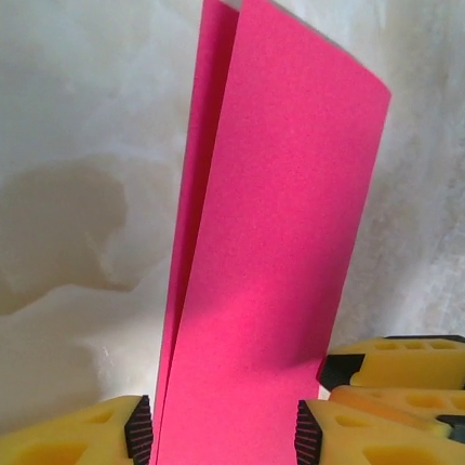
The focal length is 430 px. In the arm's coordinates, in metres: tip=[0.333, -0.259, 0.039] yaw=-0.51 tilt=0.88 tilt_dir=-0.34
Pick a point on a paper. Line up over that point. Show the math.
Paper: at (304, 110)
Where the gripper would land: (153, 378)
Gap right in the picture ≈ 0.061 m
Gap up in the picture ≈ 0.065 m
Picture right, in the arm's axes = (cos(yaw), sin(yaw)) = (cos(-0.51), sin(-0.51)) = (0.873, -0.488)
Picture up, in the arm's axes = (-sin(yaw), cos(yaw)) = (0.488, 0.873)
Move = gap right · picture right + gap up · picture up = 0.061 · (0.873, -0.488) + 0.065 · (0.488, 0.873) = (0.085, 0.027) m
New position = tip + move = (0.333, -0.259) + (0.085, 0.027) = (0.418, -0.232) m
Length of the move = √(0.085² + 0.027²) = 0.089 m
Lined up before the move (within 0.02 m)? 0.089 ≥ 0.02, so no
